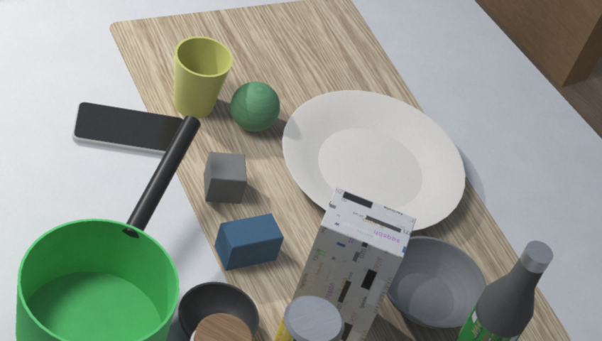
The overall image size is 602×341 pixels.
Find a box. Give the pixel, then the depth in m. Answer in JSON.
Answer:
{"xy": [356, 258], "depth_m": 1.255}

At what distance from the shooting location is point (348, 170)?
1543 mm

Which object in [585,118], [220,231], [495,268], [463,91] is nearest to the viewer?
[220,231]

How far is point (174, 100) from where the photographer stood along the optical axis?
1548mm

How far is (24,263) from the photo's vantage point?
1.22 metres

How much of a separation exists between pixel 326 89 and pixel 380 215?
41.8 cm

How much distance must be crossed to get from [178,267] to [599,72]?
2120 millimetres

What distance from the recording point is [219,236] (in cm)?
138.9

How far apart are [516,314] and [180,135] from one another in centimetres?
43.6

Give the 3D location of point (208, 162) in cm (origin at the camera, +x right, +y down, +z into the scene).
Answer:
(-11.6, -1.0, 145.2)

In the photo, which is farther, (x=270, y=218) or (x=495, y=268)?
(x=495, y=268)

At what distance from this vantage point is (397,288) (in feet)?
4.68

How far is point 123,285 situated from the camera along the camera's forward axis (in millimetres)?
1338

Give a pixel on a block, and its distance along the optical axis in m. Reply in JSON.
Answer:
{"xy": [248, 241], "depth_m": 1.366}

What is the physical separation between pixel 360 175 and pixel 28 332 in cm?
52.5

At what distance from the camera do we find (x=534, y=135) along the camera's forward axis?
1684 mm

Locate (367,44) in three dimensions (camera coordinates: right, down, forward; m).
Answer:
(0.100, -0.189, 1.733)

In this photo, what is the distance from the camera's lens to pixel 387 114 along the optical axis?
1619mm

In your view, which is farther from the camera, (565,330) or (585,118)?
(585,118)
